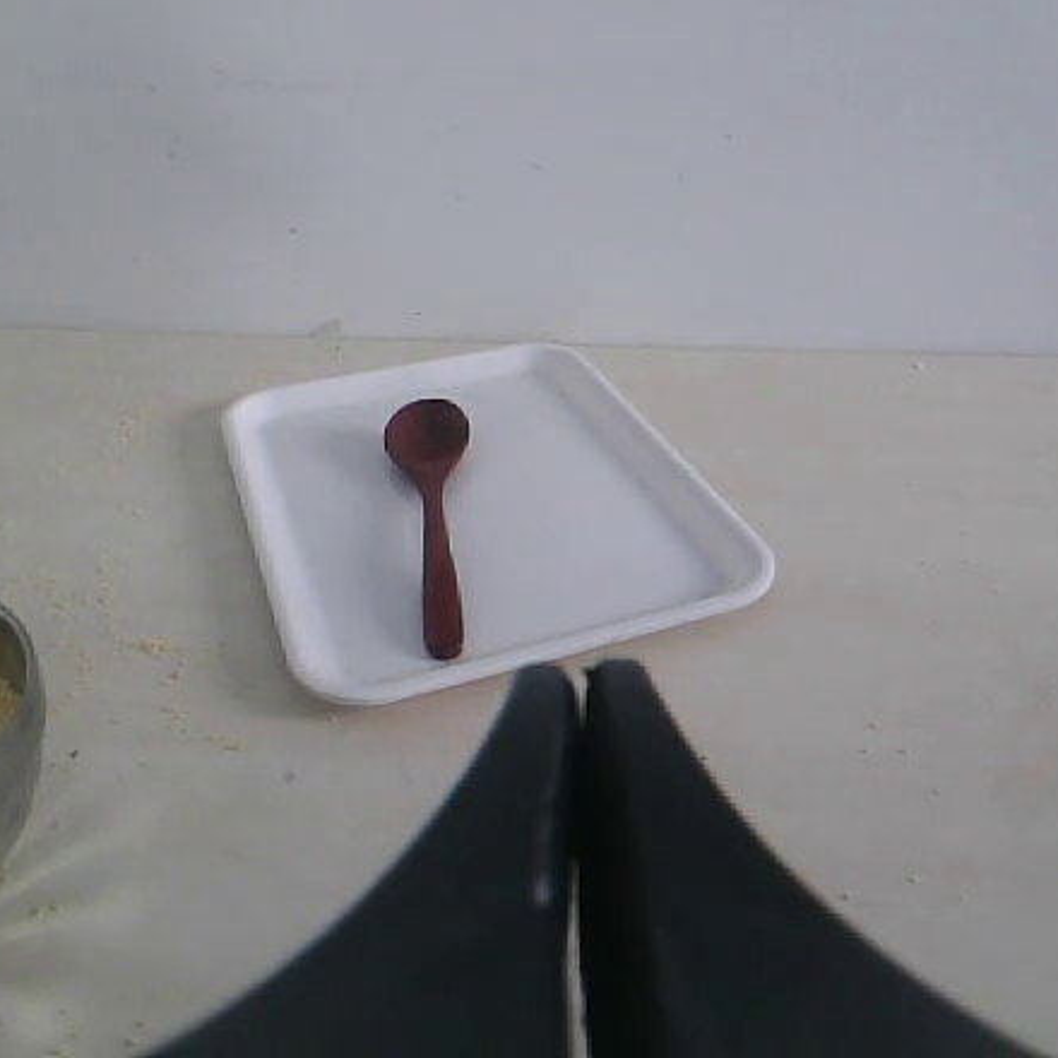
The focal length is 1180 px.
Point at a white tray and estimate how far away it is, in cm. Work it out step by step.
Position in the image: (590, 539)
Opposite edges: (259, 564), (679, 456)
Size in the image = sqrt((679 - 259)**2 + (564 - 456)**2) = 434 px
True size ~ 19.5 cm
Depth = focal length * true size / size in the image = 1180 * 19.5 / 434 = 53.0 cm
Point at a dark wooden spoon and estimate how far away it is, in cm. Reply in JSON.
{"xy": [431, 431], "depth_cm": 57.4}
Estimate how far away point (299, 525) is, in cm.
52.6
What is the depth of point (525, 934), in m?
0.07
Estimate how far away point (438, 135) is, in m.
0.64
